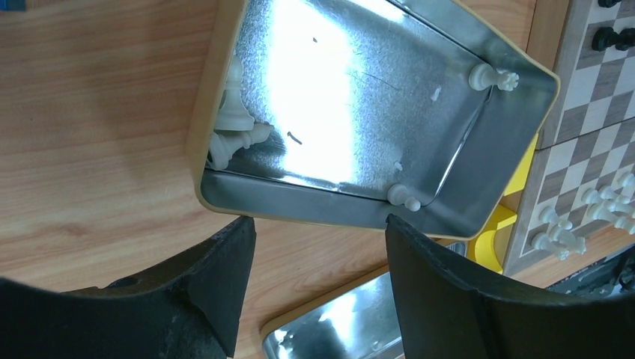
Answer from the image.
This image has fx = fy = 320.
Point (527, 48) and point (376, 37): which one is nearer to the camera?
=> point (376, 37)
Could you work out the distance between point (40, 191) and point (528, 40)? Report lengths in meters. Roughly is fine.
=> 0.31
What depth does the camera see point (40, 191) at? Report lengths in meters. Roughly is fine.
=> 0.14
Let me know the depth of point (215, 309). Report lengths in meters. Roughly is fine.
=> 0.09
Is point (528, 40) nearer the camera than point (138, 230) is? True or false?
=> false
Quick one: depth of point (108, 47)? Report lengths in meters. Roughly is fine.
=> 0.13
